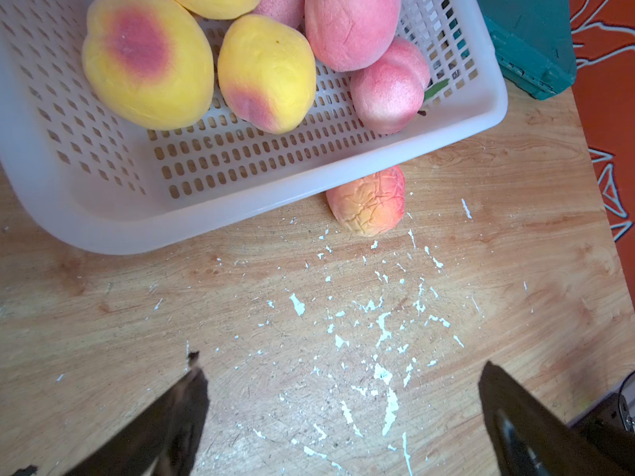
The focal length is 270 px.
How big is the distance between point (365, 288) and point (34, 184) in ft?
0.79

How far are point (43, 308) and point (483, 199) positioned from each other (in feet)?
1.51

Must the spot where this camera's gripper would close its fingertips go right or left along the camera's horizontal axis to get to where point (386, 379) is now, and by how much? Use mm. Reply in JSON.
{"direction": "right", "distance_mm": 64}

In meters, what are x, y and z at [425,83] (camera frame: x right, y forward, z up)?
(0.106, 0.251, 0.142)

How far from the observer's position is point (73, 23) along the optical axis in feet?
0.63

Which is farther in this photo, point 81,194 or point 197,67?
point 197,67

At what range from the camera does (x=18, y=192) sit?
11.4 cm

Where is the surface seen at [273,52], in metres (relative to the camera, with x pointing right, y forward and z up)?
(-0.031, 0.193, 0.127)

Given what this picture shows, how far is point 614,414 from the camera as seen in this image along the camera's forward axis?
0.38m

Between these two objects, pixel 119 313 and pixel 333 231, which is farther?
pixel 333 231

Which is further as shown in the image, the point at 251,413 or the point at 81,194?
the point at 251,413

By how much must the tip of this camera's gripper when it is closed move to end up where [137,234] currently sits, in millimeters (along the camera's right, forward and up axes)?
(-88, 31, 50)

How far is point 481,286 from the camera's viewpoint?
334 millimetres

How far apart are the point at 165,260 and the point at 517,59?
526 mm

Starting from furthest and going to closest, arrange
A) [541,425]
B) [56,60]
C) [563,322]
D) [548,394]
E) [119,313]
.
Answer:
[563,322]
[548,394]
[119,313]
[56,60]
[541,425]

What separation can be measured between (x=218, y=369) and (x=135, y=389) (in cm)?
5.5

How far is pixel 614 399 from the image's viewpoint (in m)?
0.39

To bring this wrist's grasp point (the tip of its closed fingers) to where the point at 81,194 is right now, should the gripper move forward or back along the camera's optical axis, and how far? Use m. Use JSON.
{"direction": "forward", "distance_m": 0.031}

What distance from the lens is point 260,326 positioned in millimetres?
237

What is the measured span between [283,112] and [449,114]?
183 millimetres

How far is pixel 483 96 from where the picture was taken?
250mm

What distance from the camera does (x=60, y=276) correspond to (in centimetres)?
19.7

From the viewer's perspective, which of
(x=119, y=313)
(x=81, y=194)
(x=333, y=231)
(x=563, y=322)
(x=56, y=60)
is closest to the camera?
(x=81, y=194)

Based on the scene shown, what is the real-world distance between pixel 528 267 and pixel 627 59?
487 mm

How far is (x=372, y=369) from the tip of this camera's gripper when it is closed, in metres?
0.19

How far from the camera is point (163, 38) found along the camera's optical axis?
166 mm

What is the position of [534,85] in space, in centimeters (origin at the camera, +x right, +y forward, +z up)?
(36.3, 41.6, 23.9)
